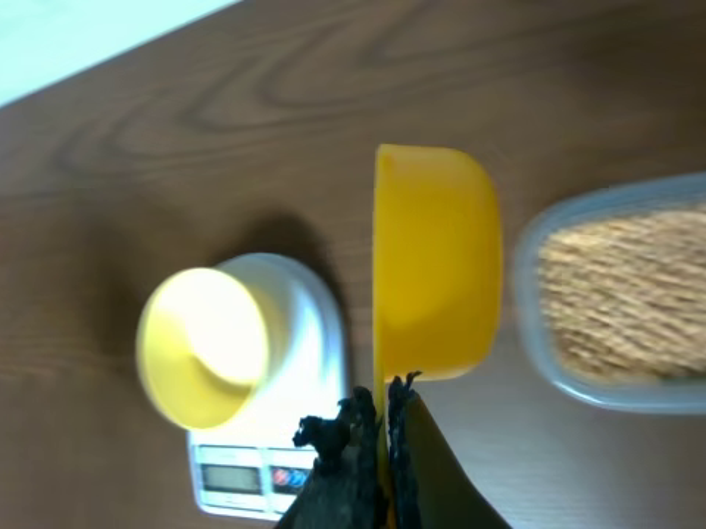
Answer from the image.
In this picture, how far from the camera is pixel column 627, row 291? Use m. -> Approximately 0.270 m
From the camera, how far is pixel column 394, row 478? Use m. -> Approximately 0.068 m
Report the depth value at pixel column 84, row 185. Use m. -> Approximately 0.548 m
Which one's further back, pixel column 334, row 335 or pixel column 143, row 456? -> Pixel column 143, row 456
